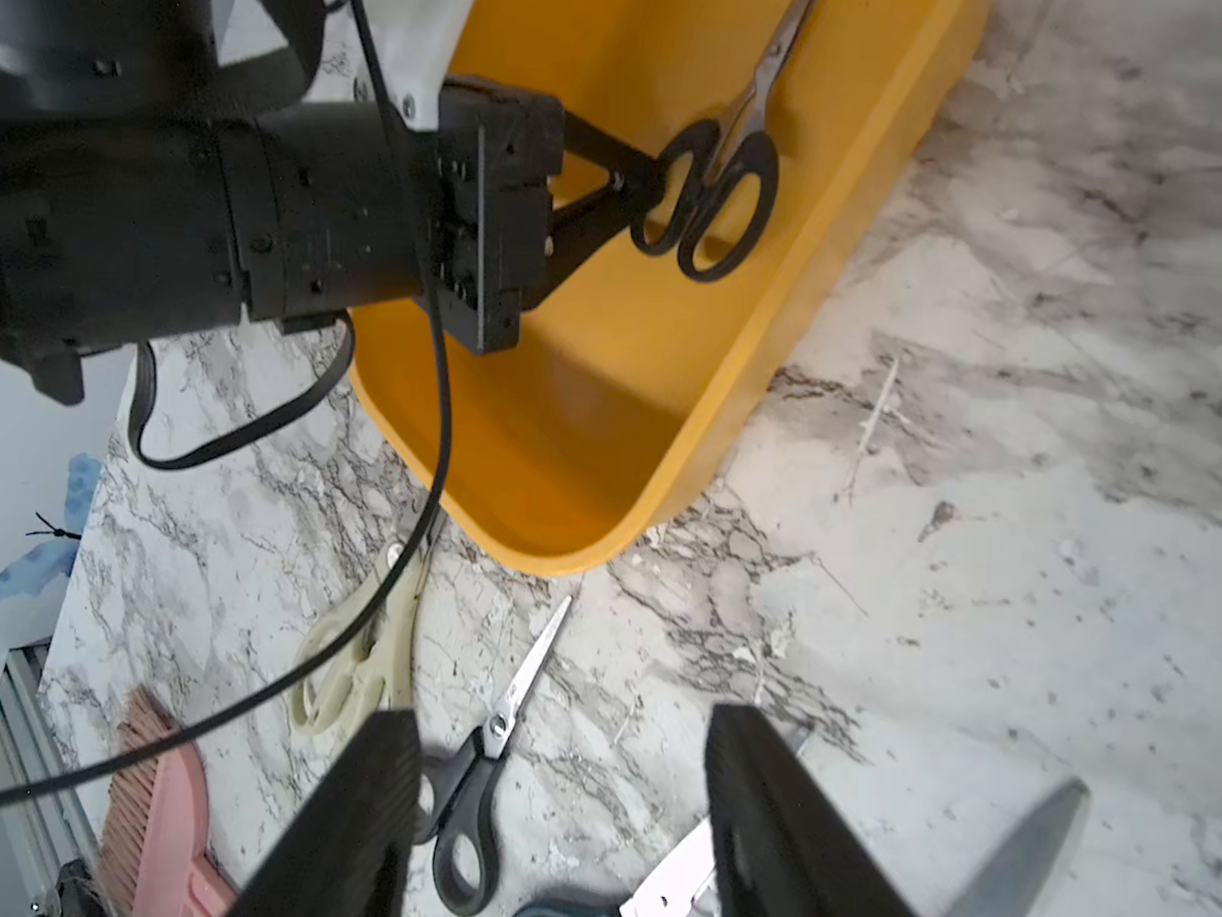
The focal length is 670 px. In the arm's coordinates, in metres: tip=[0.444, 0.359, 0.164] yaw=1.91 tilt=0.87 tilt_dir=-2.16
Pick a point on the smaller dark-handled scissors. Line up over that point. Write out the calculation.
Smaller dark-handled scissors: at (714, 175)
Where the gripper would land: (816, 621)
Error right in the image ≈ -0.022 m
Error up in the image ≈ 0.144 m
Image right, in the arm's axes = (cos(yaw), sin(yaw)) = (cos(1.91), sin(1.91)) = (-0.333, 0.943)
Image up, in the arm's axes = (-sin(yaw), cos(yaw)) = (-0.943, -0.333)
Move = error right * image right + error up * image up = -0.022 * (-0.333, 0.943) + 0.144 * (-0.943, -0.333) = (-0.128, -0.069) m
Target = tip + move = (0.444, 0.359) + (-0.128, -0.069) = (0.316, 0.290) m
Length of the move = sqrt((-0.128)^2 + (-0.069)^2) = 0.145 m
Lined up before moving (within 0.02 m)? 0.145 >= 0.02, so no
